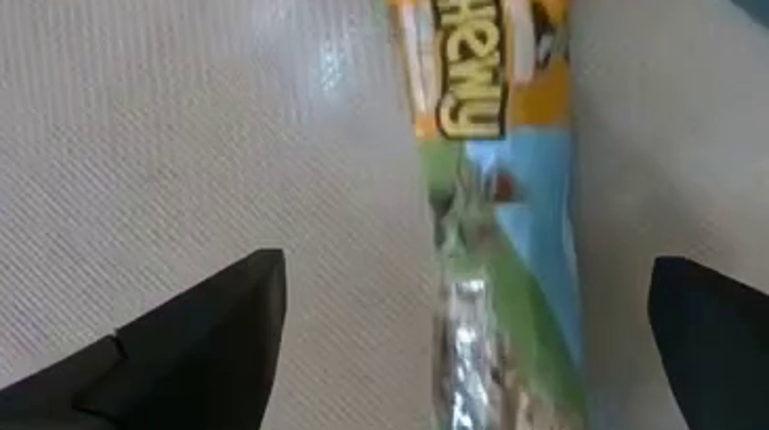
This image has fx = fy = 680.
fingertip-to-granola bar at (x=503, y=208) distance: 2.0 cm
